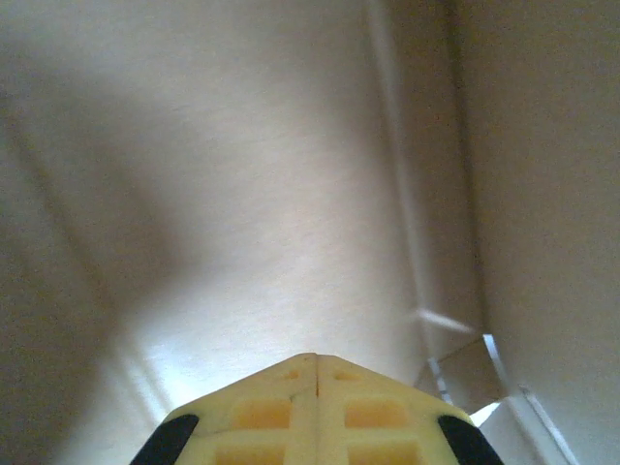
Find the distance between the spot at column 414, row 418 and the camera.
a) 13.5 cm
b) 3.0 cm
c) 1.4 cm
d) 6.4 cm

d) 6.4 cm

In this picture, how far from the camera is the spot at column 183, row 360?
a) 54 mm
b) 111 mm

b) 111 mm

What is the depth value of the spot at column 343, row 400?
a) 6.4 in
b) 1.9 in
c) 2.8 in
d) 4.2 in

c) 2.8 in

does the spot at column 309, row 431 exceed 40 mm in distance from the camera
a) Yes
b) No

a) Yes

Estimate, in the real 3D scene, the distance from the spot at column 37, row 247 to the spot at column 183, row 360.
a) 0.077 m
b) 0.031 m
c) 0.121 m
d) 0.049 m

d) 0.049 m

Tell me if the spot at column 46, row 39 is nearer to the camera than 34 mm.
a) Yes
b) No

b) No

